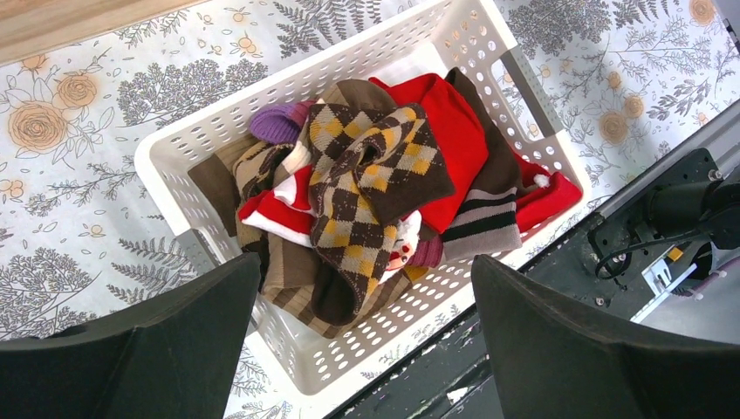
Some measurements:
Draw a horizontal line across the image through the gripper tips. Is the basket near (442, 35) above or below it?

Above

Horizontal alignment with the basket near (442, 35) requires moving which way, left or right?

Right

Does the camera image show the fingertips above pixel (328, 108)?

No

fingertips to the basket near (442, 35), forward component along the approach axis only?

27.9 centimetres

